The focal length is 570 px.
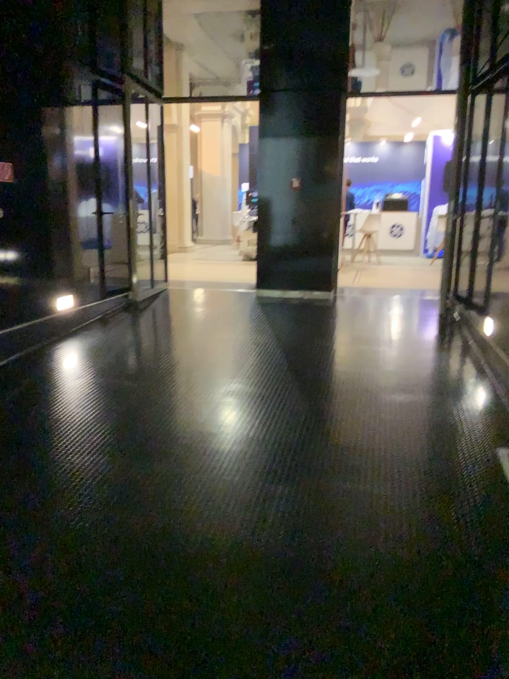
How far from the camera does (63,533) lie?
8.26 ft

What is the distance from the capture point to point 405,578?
7.45 ft

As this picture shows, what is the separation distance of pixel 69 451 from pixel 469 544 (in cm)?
220

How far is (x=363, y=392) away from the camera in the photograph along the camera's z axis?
3916 mm

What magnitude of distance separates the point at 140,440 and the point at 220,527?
1.11m

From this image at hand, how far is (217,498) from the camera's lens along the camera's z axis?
9.19 feet

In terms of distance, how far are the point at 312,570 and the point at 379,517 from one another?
1.63 feet

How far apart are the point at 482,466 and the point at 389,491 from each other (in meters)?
0.55

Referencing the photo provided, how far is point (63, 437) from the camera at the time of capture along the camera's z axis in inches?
136

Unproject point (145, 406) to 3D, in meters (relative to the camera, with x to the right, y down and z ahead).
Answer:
(-0.75, 0.52, 3.96)

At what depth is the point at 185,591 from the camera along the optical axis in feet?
7.11

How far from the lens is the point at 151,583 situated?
7.32 ft

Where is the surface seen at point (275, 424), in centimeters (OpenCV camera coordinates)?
(15, 60, 369)

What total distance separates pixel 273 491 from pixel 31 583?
1.19m

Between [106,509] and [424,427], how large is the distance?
1892mm

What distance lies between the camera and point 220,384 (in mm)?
4312

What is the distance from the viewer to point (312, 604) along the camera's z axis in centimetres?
210

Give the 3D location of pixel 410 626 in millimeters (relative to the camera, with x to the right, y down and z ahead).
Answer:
(562, 1048, 2018)
